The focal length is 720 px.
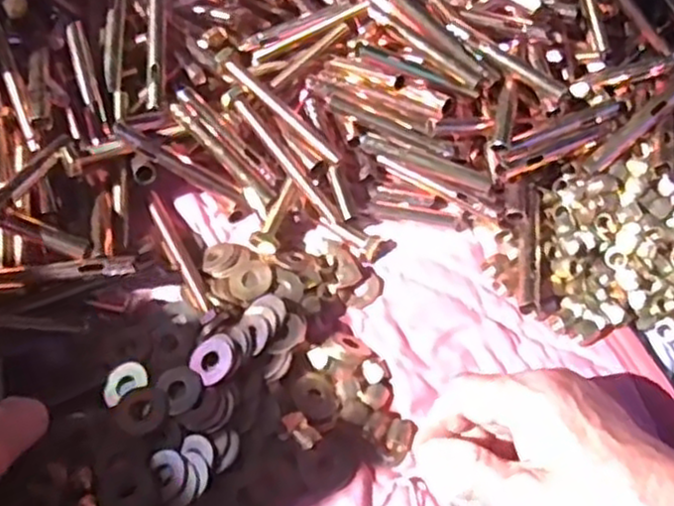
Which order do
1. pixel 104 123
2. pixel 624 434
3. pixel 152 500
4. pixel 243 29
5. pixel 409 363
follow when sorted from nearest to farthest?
pixel 624 434, pixel 152 500, pixel 409 363, pixel 104 123, pixel 243 29

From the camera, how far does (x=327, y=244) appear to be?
1.452ft

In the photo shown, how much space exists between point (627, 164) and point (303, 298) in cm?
22.1

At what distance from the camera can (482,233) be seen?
0.45 m

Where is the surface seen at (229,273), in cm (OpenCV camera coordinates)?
(-6.1, 1.1, 41.8)

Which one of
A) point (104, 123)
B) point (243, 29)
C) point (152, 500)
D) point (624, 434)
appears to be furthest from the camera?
point (243, 29)

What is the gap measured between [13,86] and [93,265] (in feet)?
0.40

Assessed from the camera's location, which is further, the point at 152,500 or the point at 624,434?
the point at 152,500

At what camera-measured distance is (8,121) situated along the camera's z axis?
427 mm

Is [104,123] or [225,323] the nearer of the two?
[225,323]

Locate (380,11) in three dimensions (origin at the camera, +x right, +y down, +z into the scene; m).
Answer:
(0.027, -0.152, 0.448)

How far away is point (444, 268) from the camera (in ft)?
1.42

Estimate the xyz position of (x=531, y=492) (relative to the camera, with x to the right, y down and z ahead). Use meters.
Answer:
(0.081, 0.099, 0.304)

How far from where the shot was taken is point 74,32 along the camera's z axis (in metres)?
0.45

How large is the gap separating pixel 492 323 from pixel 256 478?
0.15 meters

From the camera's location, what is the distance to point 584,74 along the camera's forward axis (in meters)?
0.49

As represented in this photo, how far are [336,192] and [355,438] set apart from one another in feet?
0.47

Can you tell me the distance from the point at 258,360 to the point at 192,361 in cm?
3.3

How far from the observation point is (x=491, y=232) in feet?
1.47

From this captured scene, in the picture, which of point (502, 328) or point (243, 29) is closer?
point (502, 328)

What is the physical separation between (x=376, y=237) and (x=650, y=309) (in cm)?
16.6

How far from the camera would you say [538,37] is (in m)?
0.46

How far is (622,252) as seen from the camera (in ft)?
1.41
